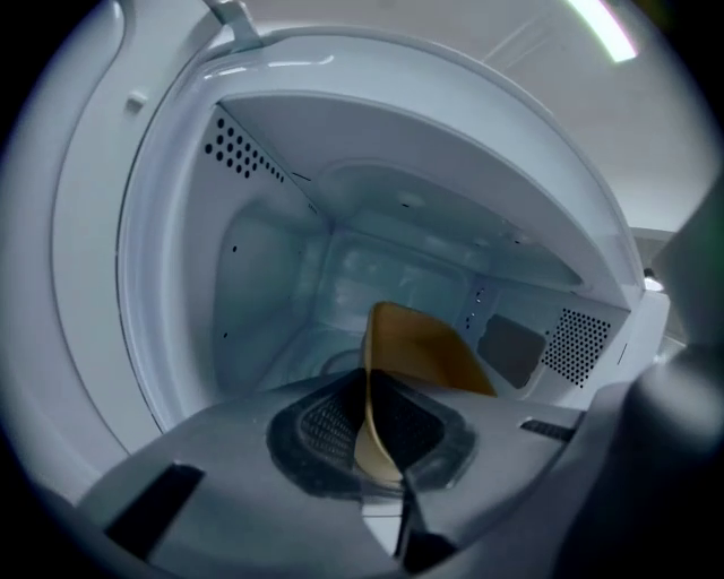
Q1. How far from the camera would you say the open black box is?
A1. I'd need a view that shows the open black box, and this one doesn't.

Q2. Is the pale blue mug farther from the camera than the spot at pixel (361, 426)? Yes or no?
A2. I don't see a pale blue mug.

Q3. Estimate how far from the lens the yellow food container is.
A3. 19.4 cm

